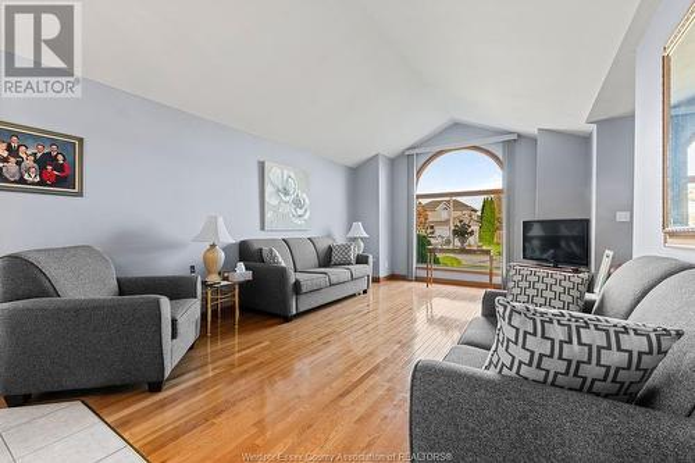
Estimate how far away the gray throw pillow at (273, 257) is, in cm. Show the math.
Endpoints: (261, 248), (285, 265)
Physical size ≈ 37.0 cm
Size in pixels = √((285 - 261)² + (265 - 248)²) = 29 px
Focal length ≈ 300 px
Depth = focal length · physical size / size in pixels = 300 · 37.0 / 29 = 382.8 cm
